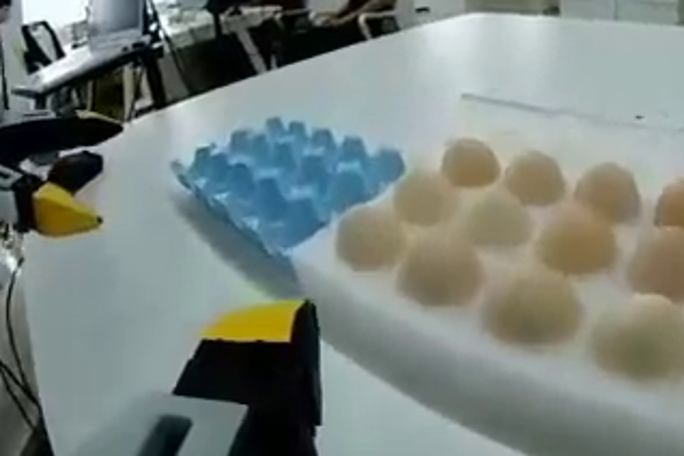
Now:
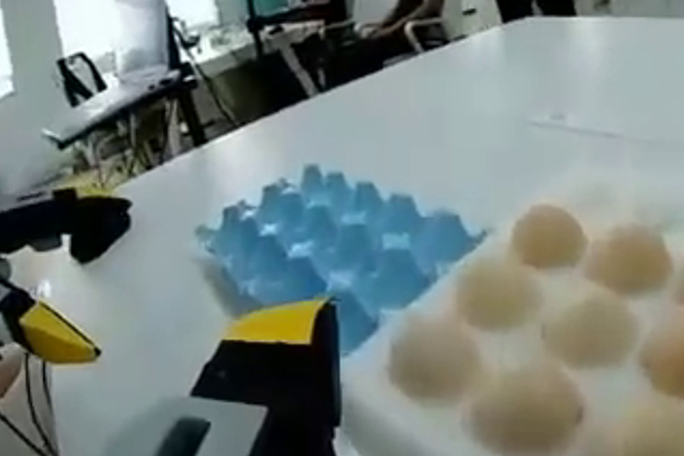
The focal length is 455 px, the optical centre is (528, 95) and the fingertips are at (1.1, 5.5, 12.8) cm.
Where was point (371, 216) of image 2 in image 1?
[326, 151]
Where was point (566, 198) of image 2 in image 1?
[492, 145]
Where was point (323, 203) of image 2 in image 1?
[287, 140]
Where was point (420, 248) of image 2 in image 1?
[368, 172]
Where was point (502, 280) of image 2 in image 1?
[432, 193]
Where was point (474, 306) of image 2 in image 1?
[408, 209]
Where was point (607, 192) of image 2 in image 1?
[529, 145]
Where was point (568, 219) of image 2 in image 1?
[490, 157]
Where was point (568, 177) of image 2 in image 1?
[497, 134]
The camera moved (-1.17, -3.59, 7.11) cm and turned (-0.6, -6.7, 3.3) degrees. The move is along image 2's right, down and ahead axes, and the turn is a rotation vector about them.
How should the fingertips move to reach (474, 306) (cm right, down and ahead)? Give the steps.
In image 1: (408, 209)
Lens distortion: too large to triangulate
Estimated depth: about 21.3 cm
Right of the camera: about -2.7 cm
Down from the camera: about 10.8 cm
From the fingertips = (right, down, depth) - fingertips = (-2.7, 10.8, 21.3) - (1.1, 5.5, 12.8) = (-3.8, 5.3, 8.5) cm
Between the fingers? no
